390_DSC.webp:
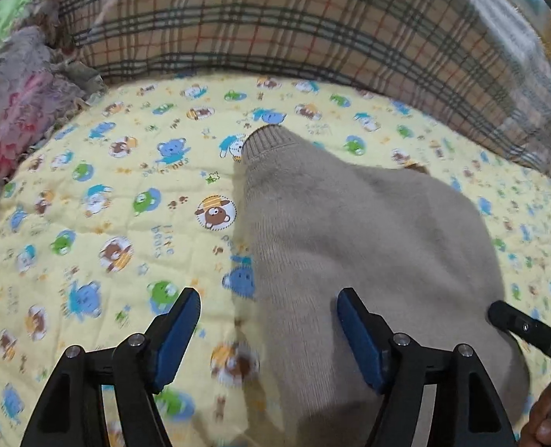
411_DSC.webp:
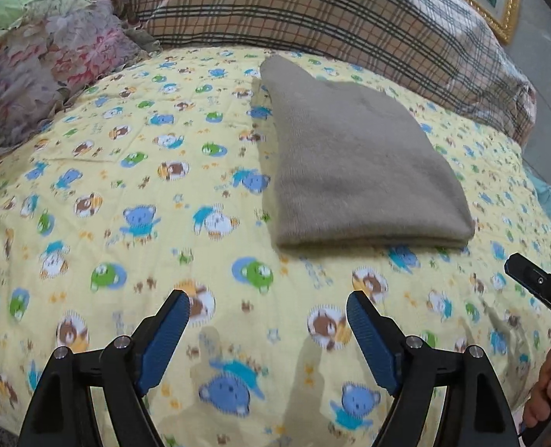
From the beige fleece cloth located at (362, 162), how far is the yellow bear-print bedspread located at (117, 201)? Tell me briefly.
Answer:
0.214 m or so.
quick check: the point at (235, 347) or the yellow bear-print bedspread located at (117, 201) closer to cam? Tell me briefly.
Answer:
Closer: the point at (235, 347)
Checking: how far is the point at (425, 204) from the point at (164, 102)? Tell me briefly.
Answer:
0.354 m or so.
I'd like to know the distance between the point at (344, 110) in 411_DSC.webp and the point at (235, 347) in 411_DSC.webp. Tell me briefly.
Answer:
About 0.234 m.
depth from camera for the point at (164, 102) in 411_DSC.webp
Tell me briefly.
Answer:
Roughly 0.291 m from the viewpoint.
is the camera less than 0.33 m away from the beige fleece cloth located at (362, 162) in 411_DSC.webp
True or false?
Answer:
true
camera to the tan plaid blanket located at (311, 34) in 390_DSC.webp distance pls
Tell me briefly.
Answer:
I'd estimate 0.242 m.
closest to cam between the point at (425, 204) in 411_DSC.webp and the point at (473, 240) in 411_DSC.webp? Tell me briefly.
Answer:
The point at (425, 204) in 411_DSC.webp is the nearer one.
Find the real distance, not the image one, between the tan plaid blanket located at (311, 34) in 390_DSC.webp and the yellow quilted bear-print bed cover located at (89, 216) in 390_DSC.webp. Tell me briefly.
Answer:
They're about 0.331 m apart.
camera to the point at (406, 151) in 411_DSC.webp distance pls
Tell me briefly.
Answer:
It's 0.215 m away.
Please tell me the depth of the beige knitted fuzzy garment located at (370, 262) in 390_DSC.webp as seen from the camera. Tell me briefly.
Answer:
It's 0.130 m away.
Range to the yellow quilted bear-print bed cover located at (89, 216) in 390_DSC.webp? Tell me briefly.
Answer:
Depth: 0.166 m.
